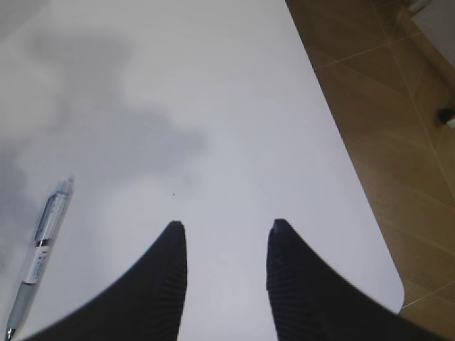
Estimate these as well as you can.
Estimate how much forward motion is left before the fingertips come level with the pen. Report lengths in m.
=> 0.183
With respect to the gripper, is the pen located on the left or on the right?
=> left
